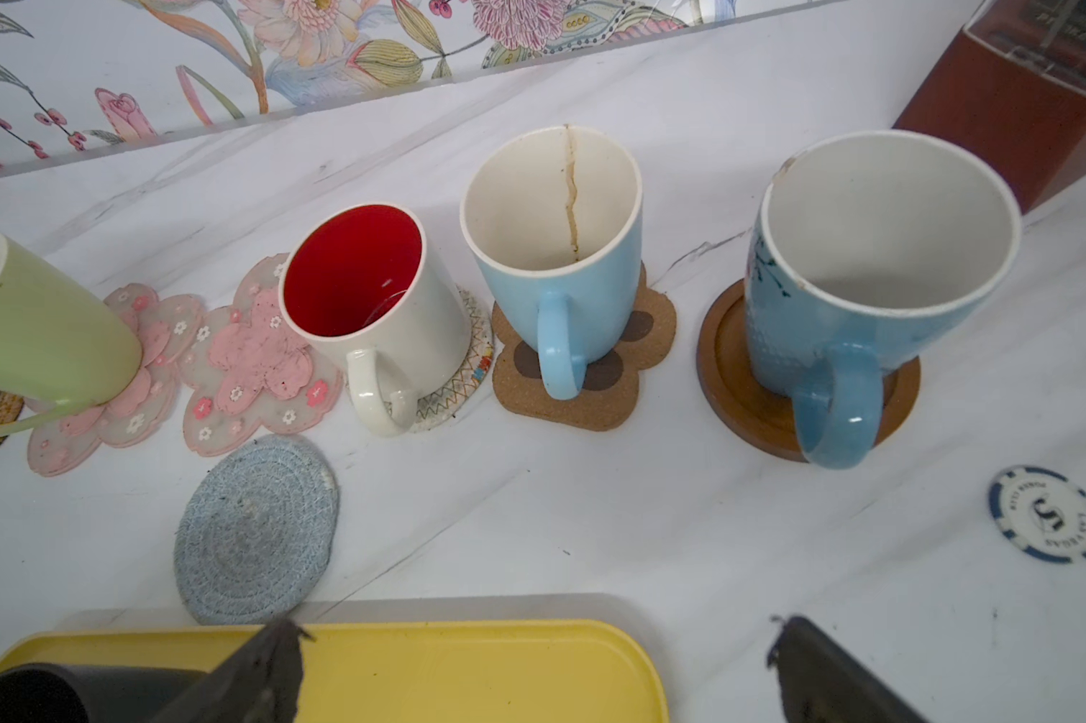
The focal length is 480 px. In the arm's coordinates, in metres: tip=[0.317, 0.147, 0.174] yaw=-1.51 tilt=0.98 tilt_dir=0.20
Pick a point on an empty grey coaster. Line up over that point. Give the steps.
Empty grey coaster: at (257, 522)
Going straight down, the gripper lands at: (598, 647)
Offset right in the picture: about -0.201 m
Offset up in the picture: about 0.065 m
Picture right, in the arm's axes = (cos(yaw), sin(yaw)) = (cos(-1.51), sin(-1.51)) = (0.061, -0.998)
Picture up, in the arm's axes = (-sin(yaw), cos(yaw)) = (0.998, 0.061)
Move = offset right * picture right + offset up * picture up = -0.201 * (0.061, -0.998) + 0.065 * (0.998, 0.061) = (0.053, 0.205) m
New position = tip + move = (0.317, 0.147) + (0.053, 0.205) = (0.370, 0.352) m
Distance to move = sqrt(0.053^2 + 0.205^2) = 0.212 m
Lined up to begin with (within 0.02 m)? 0.212 >= 0.02, so no
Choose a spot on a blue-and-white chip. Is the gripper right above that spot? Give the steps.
Blue-and-white chip: at (1046, 513)
Going straight down, the gripper lands at: (598, 647)
Offset right in the picture: about 0.206 m
Offset up in the picture: about 0.048 m
Picture right, in the arm's axes = (cos(yaw), sin(yaw)) = (cos(-1.51), sin(-1.51)) = (0.061, -0.998)
Picture up, in the arm's axes = (-sin(yaw), cos(yaw)) = (0.998, 0.061)
Move = offset right * picture right + offset up * picture up = 0.206 * (0.061, -0.998) + 0.048 * (0.998, 0.061) = (0.060, -0.203) m
New position = tip + move = (0.317, 0.147) + (0.060, -0.203) = (0.377, -0.056) m
Distance to move = sqrt(0.060^2 + (-0.203)^2) = 0.212 m
Lined up (within 0.02 m)? 0.212 >= 0.02, so no
